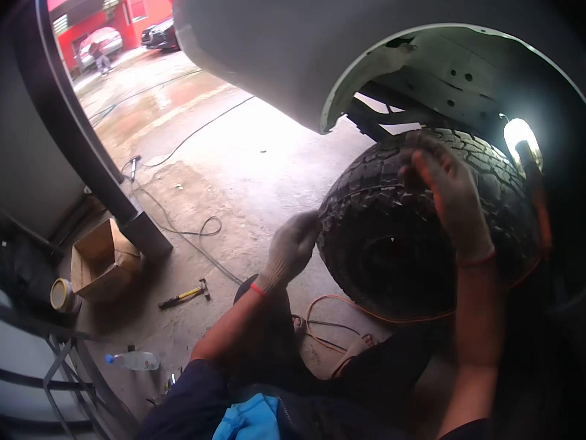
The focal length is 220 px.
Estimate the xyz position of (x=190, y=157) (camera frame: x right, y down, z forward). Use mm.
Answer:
(-757, -472, 1507)

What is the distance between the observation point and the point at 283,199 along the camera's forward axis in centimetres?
129.3

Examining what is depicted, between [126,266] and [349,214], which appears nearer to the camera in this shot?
[349,214]

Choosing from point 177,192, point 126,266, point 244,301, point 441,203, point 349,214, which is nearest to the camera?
point 441,203

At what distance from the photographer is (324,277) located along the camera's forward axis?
1.01 metres

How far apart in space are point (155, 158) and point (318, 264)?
1.49 meters

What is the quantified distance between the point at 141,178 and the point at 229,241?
37.71 inches

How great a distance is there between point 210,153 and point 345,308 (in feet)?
4.47

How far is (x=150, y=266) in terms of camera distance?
0.97 metres

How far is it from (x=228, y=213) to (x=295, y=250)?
3.068 ft

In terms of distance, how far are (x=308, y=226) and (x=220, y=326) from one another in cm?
24.3

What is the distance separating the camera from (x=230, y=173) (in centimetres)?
139.6

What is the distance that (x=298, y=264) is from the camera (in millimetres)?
401

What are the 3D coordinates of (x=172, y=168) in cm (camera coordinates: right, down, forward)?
(-89.4, -39.4, 147.2)

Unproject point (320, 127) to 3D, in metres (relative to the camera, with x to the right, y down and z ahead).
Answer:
(0.074, -0.243, 0.549)

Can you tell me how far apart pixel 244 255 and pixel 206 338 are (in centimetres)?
75.5

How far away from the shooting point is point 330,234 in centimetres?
64.3

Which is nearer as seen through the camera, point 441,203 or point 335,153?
point 441,203

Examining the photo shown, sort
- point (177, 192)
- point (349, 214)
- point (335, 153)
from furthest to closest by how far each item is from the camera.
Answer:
1. point (335, 153)
2. point (177, 192)
3. point (349, 214)

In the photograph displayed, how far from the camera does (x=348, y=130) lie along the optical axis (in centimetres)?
167.4

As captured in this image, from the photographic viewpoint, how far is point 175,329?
33.68 inches

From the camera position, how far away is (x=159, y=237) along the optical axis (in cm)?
97.4

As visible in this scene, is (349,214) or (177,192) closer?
(349,214)
